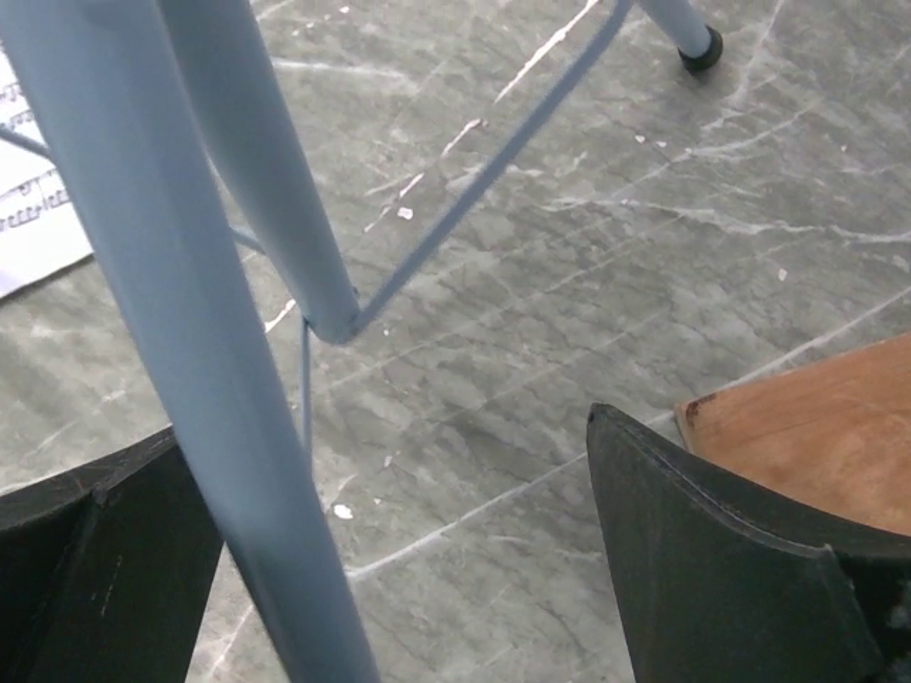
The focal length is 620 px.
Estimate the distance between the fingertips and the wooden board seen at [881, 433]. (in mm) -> 215 millimeters.
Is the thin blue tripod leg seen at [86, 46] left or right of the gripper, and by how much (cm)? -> 2.9 centimeters left.
